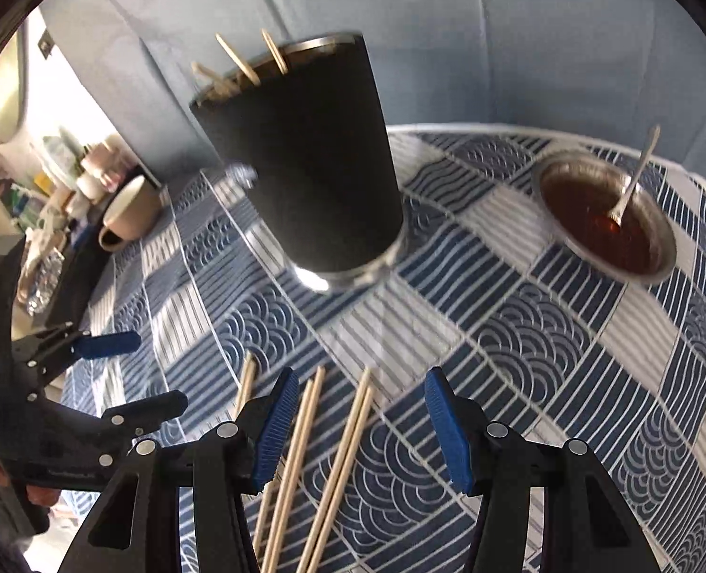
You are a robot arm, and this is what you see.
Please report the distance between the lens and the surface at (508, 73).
8.6 inches
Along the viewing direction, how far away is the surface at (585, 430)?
5.0 inches
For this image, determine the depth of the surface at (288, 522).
5.7 inches
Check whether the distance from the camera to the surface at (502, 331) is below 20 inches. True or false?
True
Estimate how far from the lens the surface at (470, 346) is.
7.1 inches
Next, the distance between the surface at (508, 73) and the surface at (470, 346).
11.4 inches
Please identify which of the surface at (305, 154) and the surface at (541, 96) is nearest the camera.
The surface at (305, 154)
